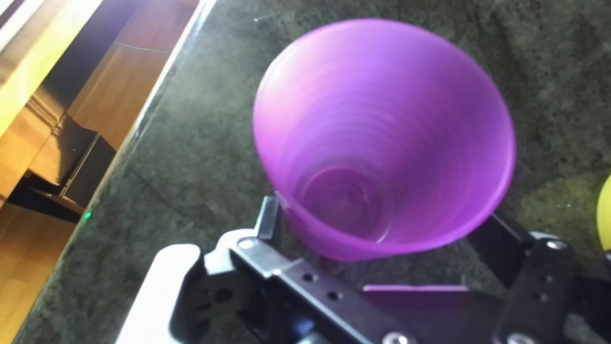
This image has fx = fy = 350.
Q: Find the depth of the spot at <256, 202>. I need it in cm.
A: The camera is 17.7 centimetres from the spot at <256, 202>.
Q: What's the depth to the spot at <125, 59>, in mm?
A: Around 1161 millimetres.
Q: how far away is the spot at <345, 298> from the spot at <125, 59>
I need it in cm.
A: I get 130.6 centimetres.
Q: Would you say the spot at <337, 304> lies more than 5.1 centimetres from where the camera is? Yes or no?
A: Yes
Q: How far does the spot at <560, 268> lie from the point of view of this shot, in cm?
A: It's about 10.0 centimetres away.
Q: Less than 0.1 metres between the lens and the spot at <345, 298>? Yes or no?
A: Yes
